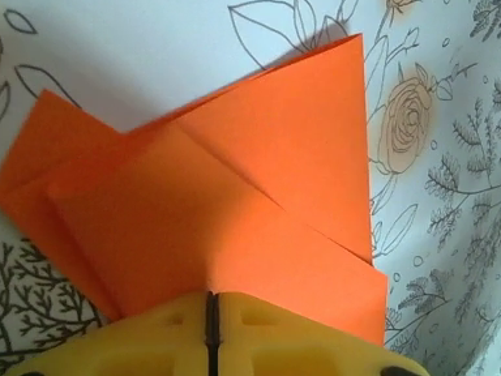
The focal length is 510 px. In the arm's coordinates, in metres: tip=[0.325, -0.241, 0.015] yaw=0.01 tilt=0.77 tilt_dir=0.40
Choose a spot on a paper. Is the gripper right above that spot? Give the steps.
Paper: pixel (232, 193)
Going straight down, the gripper lands at: (203, 310)
Error right in the image ~ 0.005 m
Error up in the image ~ 0.023 m
Image right, in the arm's axes = (cos(yaw), sin(yaw)) = (cos(0.01), sin(0.01)) = (1.000, 0.010)
Image up, in the arm's axes = (-sin(yaw), cos(yaw)) = (-0.010, 1.000)
Move = error right * image right + error up * image up = 0.005 * (1.000, 0.010) + 0.023 * (-0.010, 1.000) = (0.005, 0.023) m
New position = tip + move = (0.325, -0.241) + (0.005, 0.023) = (0.330, -0.218) m
Length of the move = sqrt(0.005**2 + 0.023**2) = 0.024 m
Lined up (within 0.02 m)? 0.024 >= 0.02, so no
